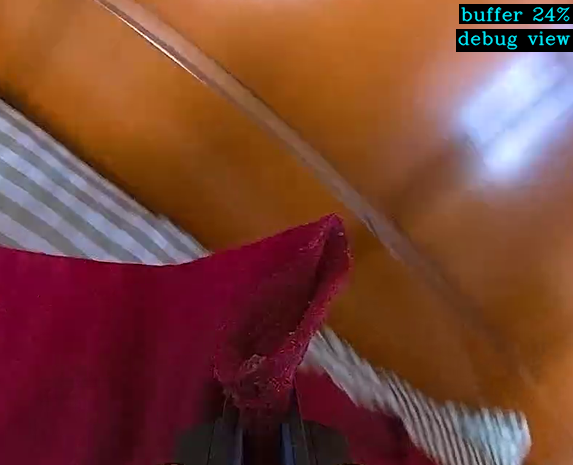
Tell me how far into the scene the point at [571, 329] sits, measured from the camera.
0.606 m
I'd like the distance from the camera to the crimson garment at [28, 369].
0.198 m
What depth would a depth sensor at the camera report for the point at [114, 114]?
0.409 m
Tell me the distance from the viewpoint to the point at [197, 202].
0.467 m
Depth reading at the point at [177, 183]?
0.454 m
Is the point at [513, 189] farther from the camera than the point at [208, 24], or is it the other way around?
the point at [513, 189]
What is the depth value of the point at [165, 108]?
0.413 m
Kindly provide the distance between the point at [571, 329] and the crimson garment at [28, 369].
0.721 m
